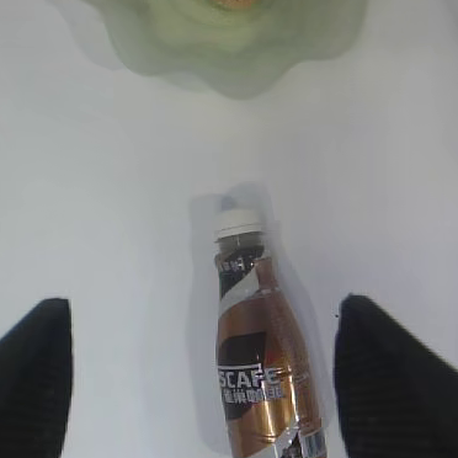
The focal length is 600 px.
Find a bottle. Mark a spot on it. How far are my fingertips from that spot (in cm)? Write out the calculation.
Where the fingertips would meet: at (203, 340), depth ≈ 12.0 cm
Bottle: at (267, 385), depth ≈ 35.7 cm
Forward = object depth - fingertip depth = 35.7 - 12.0 = 23.7 cm
Right of the fingertips ≈ 4.2 cm
Down from the fingertips ≈ 8.9 cm
Total distance = sqrt(forward^2 + right^2 + down^2) = sqrt(23.7^2 + 4.2^2 + 8.9^2) = 25.7 cm
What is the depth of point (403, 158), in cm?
43.5
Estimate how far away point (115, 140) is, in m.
0.435
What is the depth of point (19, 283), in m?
0.421
